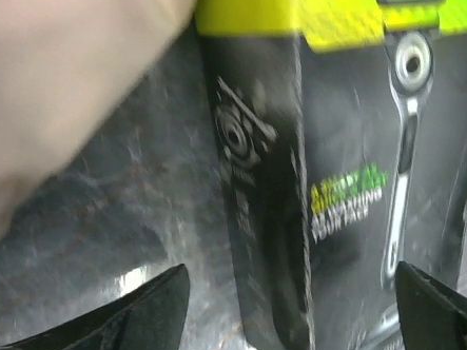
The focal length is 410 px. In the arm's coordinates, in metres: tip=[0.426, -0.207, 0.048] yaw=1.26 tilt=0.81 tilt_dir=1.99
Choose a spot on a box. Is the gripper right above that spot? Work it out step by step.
Box: pixel (347, 74)
Where the gripper would land: (291, 274)
Error right in the image ≈ 0.007 m
Error up in the image ≈ 0.069 m
Image right, in the arm's axes = (cos(yaw), sin(yaw)) = (cos(1.26), sin(1.26)) = (0.306, 0.952)
Image up, in the arm's axes = (-sin(yaw), cos(yaw)) = (-0.952, 0.306)
Move = error right × image right + error up × image up = 0.007 × (0.306, 0.952) + 0.069 × (-0.952, 0.306) = (-0.064, 0.028) m
Goal = tip + move = (0.426, -0.207) + (-0.064, 0.028) = (0.362, -0.179) m
Distance to move = √((-0.064)² + 0.028²) = 0.070 m
Lined up (within 0.02 m)? 0.070 ≥ 0.02, so no
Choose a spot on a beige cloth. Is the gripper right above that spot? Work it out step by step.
Beige cloth: pixel (54, 44)
Where the gripper would land: (291, 274)
Error right in the image ≈ -0.063 m
Error up in the image ≈ 0.074 m
Image right, in the arm's axes = (cos(yaw), sin(yaw)) = (cos(1.26), sin(1.26)) = (0.306, 0.952)
Image up, in the arm's axes = (-sin(yaw), cos(yaw)) = (-0.952, 0.306)
Move = error right × image right + error up × image up = -0.063 × (0.306, 0.952) + 0.074 × (-0.952, 0.306) = (-0.090, -0.037) m
Goal = tip + move = (0.426, -0.207) + (-0.090, -0.037) = (0.336, -0.244) m
Distance to move = √((-0.090)² + (-0.037)²) = 0.097 m
Lined up (within 0.02 m)? 0.097 ≥ 0.02, so no
